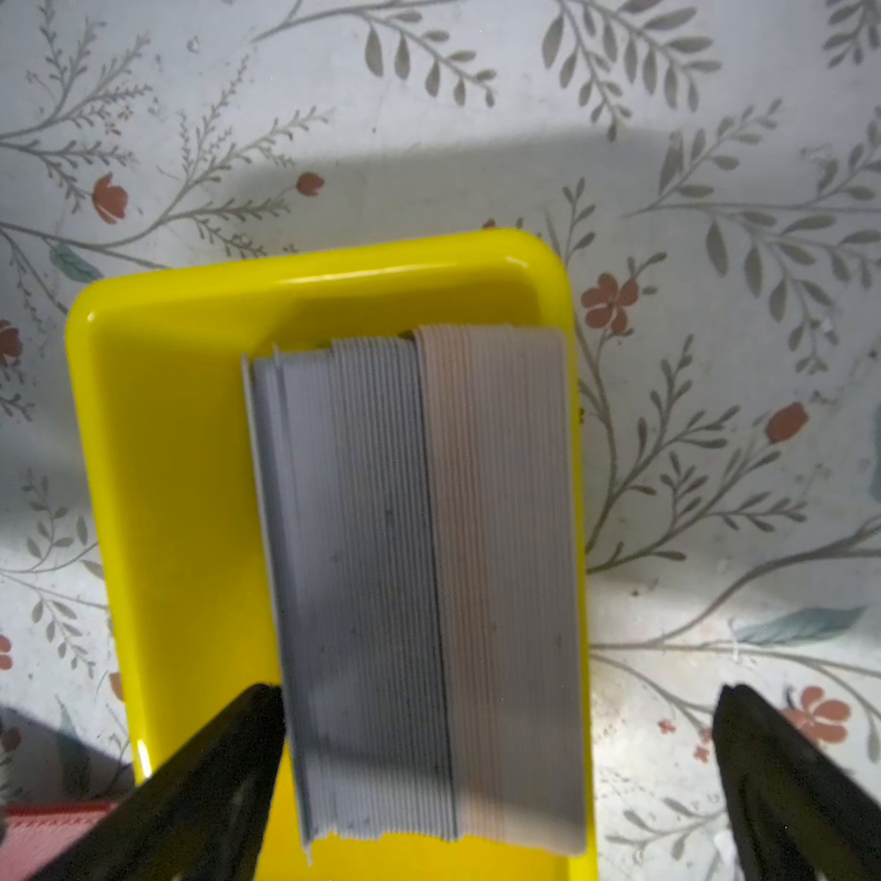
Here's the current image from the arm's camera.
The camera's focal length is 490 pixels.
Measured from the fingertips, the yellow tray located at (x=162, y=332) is 9.5 cm away.
